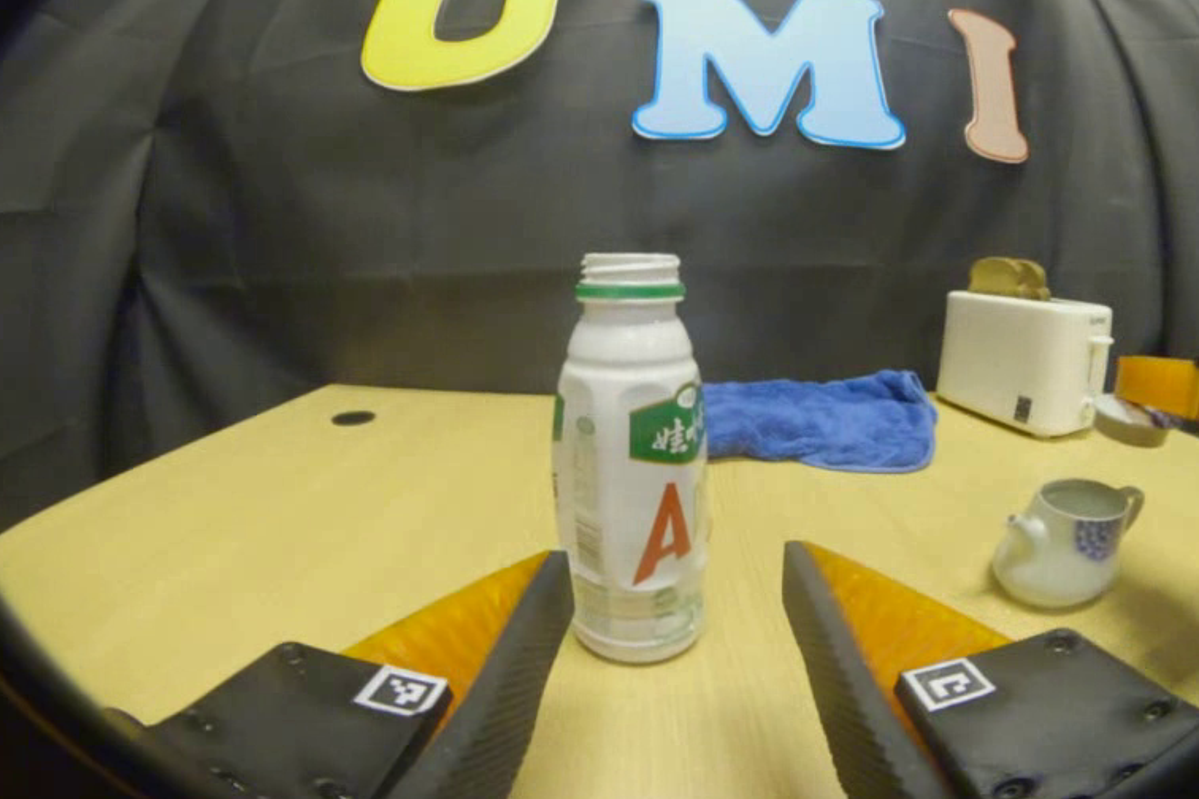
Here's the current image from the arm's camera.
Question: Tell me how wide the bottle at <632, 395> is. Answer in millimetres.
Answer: roughly 59 mm

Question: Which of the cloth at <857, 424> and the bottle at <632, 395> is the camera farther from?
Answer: The cloth is further away.

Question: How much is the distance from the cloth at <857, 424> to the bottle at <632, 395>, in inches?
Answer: It comes to 15.5 in.

